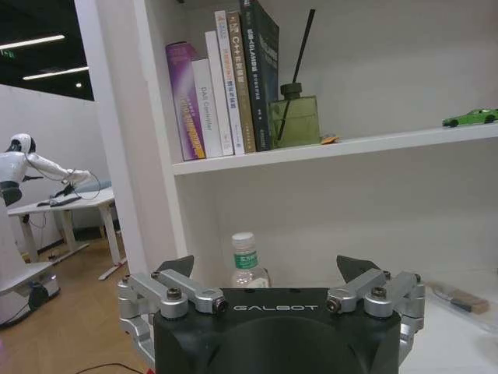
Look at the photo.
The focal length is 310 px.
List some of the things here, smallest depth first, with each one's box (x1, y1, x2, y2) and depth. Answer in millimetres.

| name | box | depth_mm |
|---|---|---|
| green toy car | [443, 108, 498, 128] | 495 |
| white desk | [400, 270, 498, 374] | 499 |
| white book | [215, 11, 244, 154] | 504 |
| small orange object | [321, 136, 339, 145] | 506 |
| brown book | [227, 12, 256, 153] | 508 |
| black book | [240, 0, 279, 151] | 520 |
| white book | [205, 31, 233, 156] | 528 |
| purple book | [166, 42, 205, 161] | 529 |
| white book | [192, 58, 223, 158] | 539 |
| clear plastic bottle | [231, 232, 271, 288] | 543 |
| packaged brush | [426, 280, 498, 334] | 555 |
| green glass diffuser bottle | [269, 83, 321, 148] | 580 |
| white desk | [0, 262, 53, 296] | 2525 |
| white desk | [8, 188, 126, 280] | 2961 |

